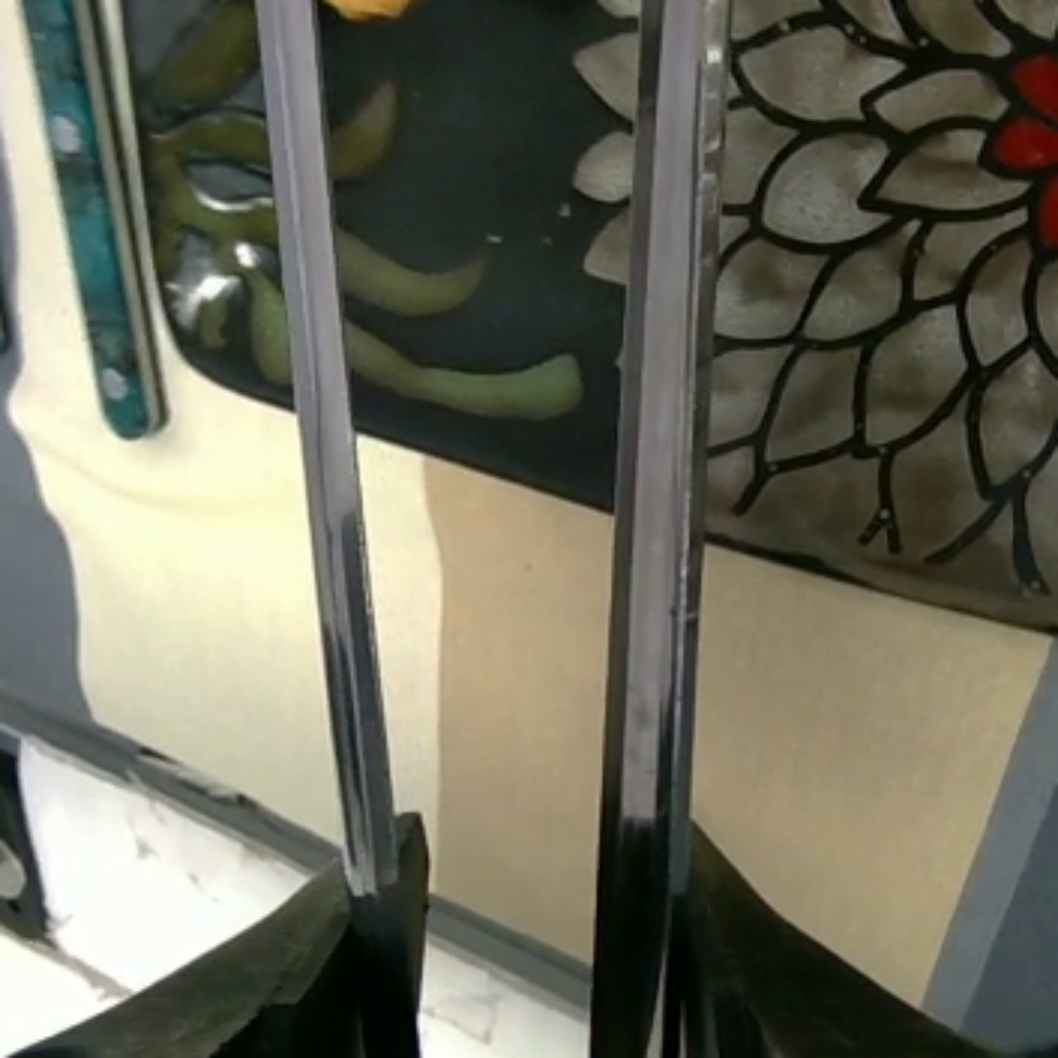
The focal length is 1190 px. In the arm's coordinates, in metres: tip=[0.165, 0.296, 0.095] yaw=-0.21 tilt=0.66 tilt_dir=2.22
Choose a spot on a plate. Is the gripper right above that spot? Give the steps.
Plate: at (1023, 292)
Spot straight below the gripper: (737, 655)
Error right in the image ≈ 0.039 m
Error up in the image ≈ 0.061 m
Image right, in the arm's axes = (cos(yaw), sin(yaw)) = (cos(-0.21), sin(-0.21)) = (0.978, -0.208)
Image up, in the arm's axes = (-sin(yaw), cos(yaw)) = (0.208, 0.978)
Move = error right × image right + error up × image up = 0.039 × (0.978, -0.208) + 0.061 × (0.208, 0.978) = (0.051, 0.052) m
Goal = tip + move = (0.165, 0.296) + (0.051, 0.052) = (0.216, 0.348) m
Length of the move = √(0.051² + 0.052²) = 0.073 m
Lined up (within 0.02 m)? 0.073 ≥ 0.02, so no
